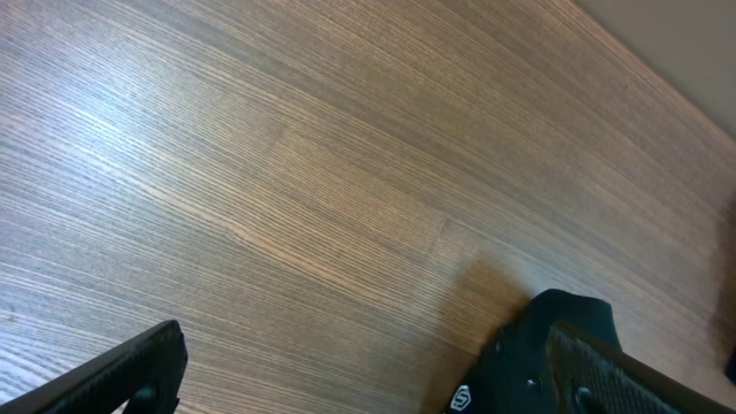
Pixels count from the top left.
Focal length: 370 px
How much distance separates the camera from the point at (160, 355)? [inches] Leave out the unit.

3.3

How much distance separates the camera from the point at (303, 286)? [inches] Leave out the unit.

11.9

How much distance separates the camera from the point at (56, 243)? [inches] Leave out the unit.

9.9

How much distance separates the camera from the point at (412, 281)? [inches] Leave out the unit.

13.1

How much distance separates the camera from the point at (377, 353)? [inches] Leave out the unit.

12.6

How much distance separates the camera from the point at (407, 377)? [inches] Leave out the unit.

12.9

